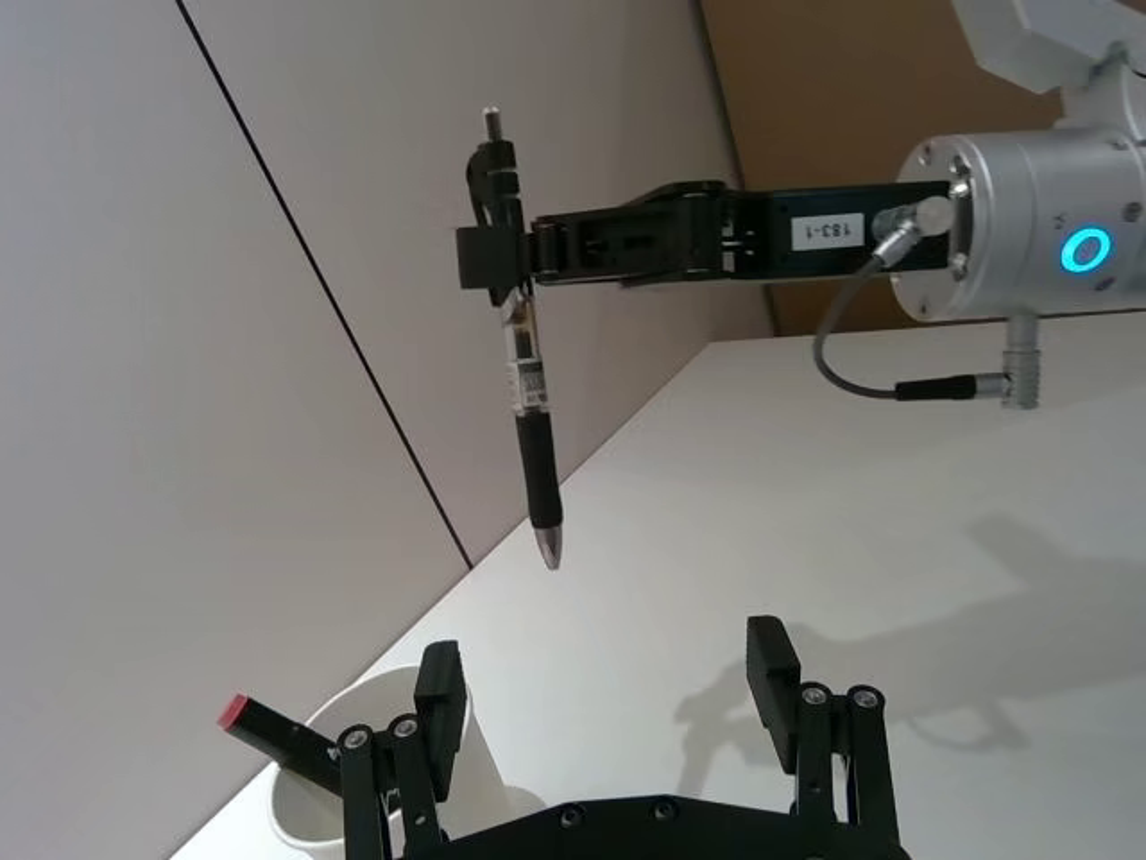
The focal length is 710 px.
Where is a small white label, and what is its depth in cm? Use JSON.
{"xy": [821, 228], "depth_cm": 20.4}
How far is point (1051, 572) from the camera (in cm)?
39.5
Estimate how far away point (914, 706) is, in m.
0.35
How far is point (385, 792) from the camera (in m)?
0.14
